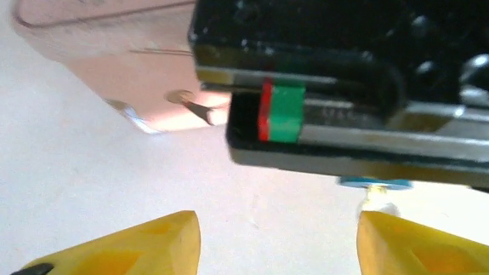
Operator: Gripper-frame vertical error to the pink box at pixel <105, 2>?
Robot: Up: 5.5cm.
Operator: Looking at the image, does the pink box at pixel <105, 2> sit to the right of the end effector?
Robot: No.
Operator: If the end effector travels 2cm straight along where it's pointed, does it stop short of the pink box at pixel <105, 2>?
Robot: Yes.
